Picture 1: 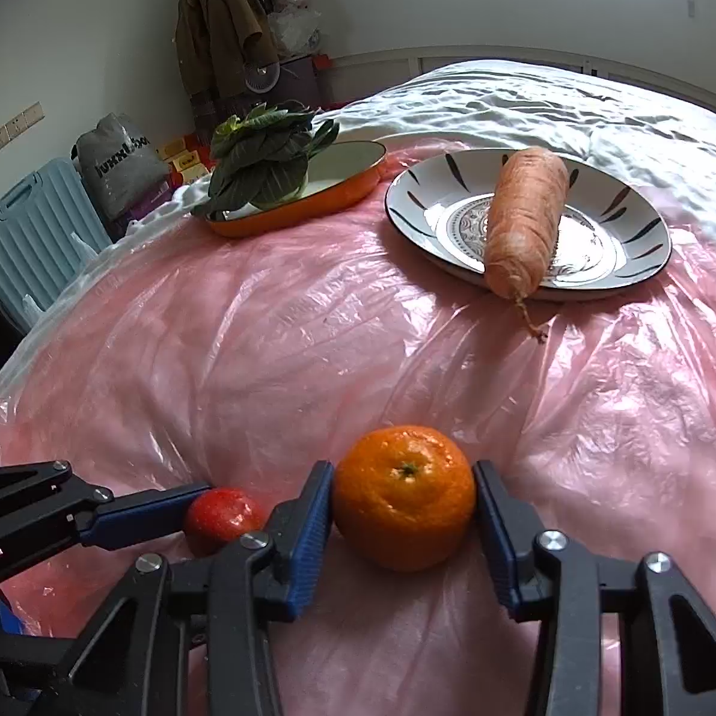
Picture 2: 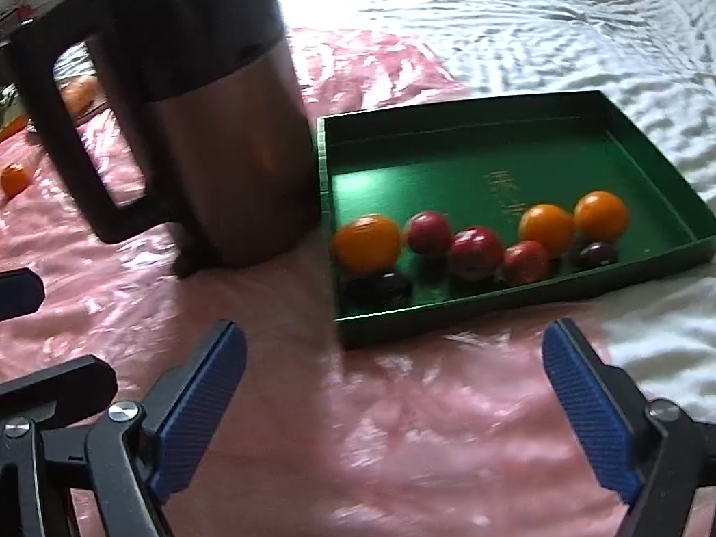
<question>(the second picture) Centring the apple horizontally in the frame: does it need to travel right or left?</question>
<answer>Left.</answer>
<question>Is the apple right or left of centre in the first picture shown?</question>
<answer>Left.</answer>
